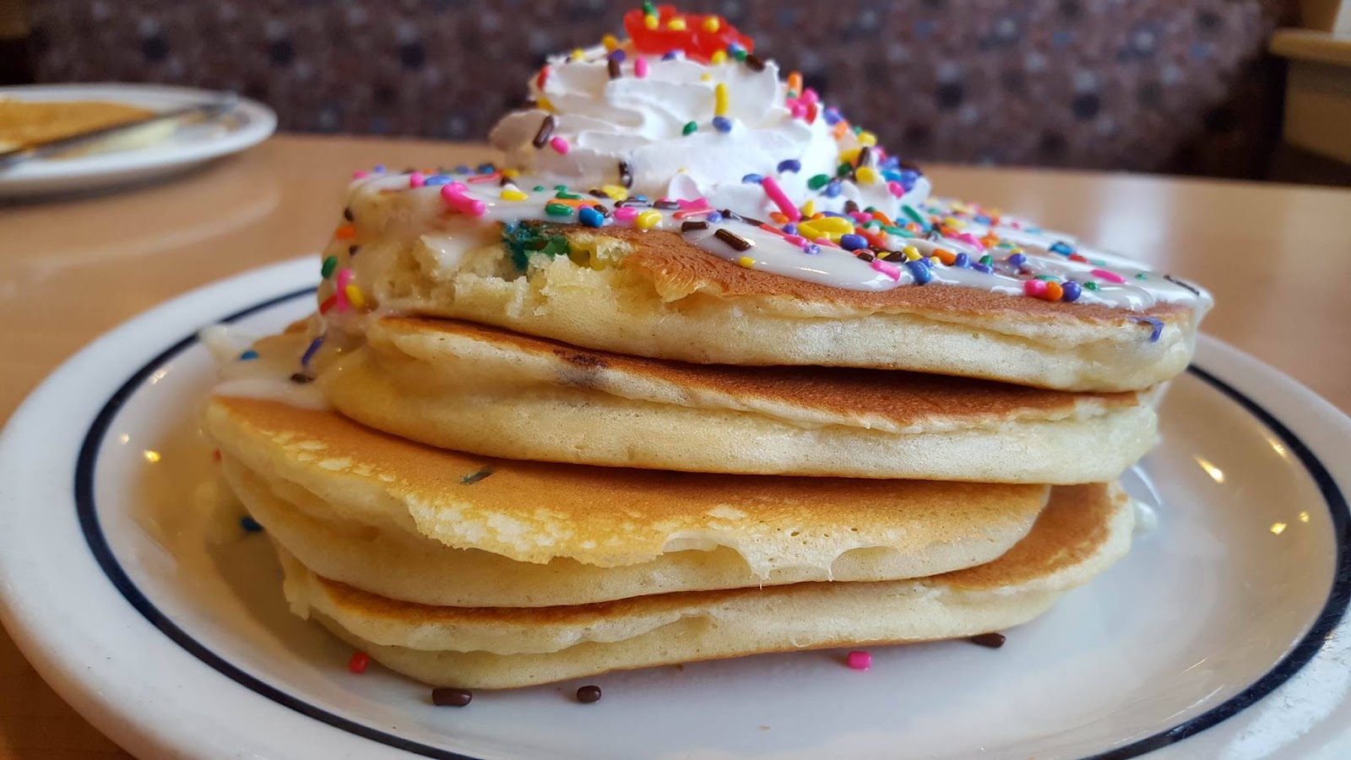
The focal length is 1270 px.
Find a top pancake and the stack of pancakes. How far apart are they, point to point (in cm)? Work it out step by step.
Top pancake: at (745, 307), depth ≈ 18.1 cm
Stack of pancakes: at (679, 464), depth ≈ 18.0 cm
Gap in the image plane ≈ 2.4 cm
Depth gap = 18.1 - 18.0 = 0.1 cm
Total distance = √(gap in the image plane² + depth gap²) = √(2.4² + 0.1²) = 2.4 cm
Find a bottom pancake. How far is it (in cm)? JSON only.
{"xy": [724, 613], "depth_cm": 18.1}
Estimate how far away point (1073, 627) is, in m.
0.200
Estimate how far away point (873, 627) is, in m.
0.185
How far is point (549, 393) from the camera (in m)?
0.184
